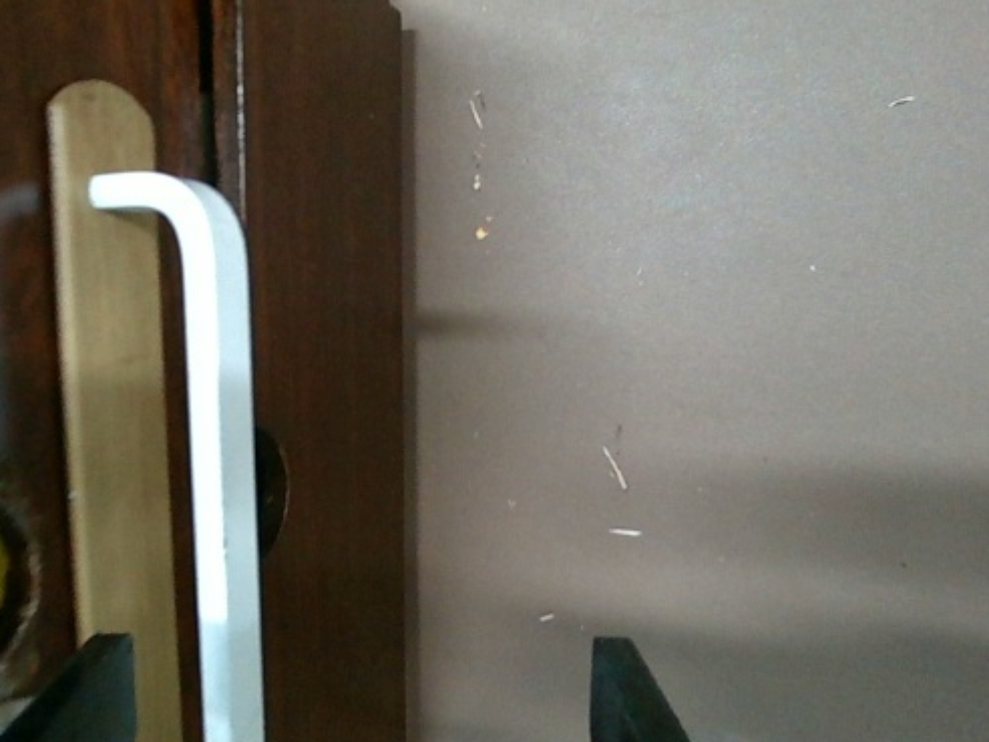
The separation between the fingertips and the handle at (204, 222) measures 97 millimetres.
